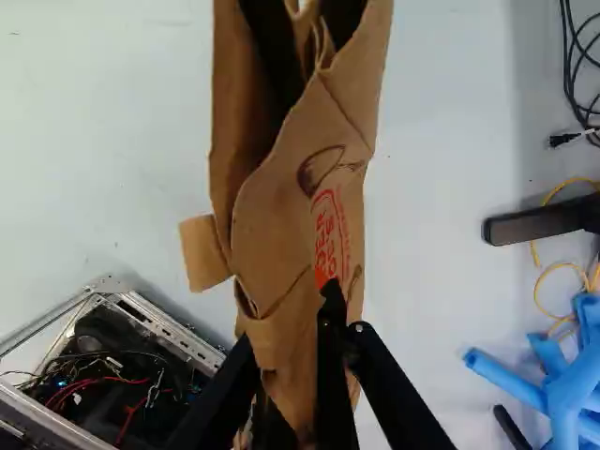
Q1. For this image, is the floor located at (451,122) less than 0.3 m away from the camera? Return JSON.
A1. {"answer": false}

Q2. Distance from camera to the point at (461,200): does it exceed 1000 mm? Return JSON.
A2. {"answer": false}

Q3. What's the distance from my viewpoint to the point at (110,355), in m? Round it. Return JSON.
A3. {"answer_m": 0.45}

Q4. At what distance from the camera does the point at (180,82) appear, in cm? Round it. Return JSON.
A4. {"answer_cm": 44}

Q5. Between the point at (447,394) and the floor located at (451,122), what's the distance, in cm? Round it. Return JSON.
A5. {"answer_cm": 80}

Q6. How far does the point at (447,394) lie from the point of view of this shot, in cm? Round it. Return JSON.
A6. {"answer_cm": 71}

